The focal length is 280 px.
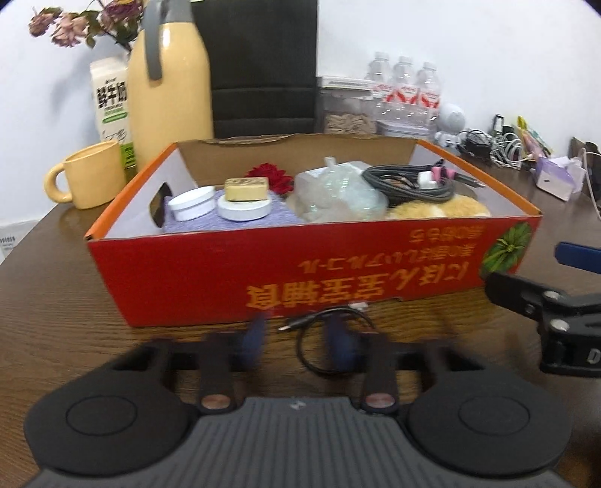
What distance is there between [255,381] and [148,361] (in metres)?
0.074

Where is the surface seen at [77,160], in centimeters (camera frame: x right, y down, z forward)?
(-29.7, -12.1, 27.6)

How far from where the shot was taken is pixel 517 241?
17.4 centimetres

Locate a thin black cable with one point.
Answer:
[323, 338]

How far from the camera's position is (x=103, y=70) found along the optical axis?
33.8cm

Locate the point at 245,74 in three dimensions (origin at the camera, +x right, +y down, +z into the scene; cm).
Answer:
(-9.8, -32.9, 44.3)

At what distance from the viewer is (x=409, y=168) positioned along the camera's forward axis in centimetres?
26.1

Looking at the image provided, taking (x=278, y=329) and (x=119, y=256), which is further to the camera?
(x=278, y=329)

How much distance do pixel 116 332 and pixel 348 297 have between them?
159 millimetres

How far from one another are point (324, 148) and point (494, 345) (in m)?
0.288

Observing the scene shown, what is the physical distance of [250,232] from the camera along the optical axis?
130mm

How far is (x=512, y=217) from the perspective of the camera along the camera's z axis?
0.519 feet

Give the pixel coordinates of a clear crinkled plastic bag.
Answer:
(338, 195)

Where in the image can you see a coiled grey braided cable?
(409, 184)

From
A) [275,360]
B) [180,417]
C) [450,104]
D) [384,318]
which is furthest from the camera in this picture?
[450,104]

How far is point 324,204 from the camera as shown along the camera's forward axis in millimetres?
200

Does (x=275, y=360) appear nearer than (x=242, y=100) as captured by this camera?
Yes

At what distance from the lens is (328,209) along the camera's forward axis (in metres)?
0.200

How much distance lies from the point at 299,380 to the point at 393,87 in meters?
0.625

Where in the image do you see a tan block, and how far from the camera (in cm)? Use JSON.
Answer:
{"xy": [246, 187], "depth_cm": 19.5}

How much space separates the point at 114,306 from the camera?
6.95 inches
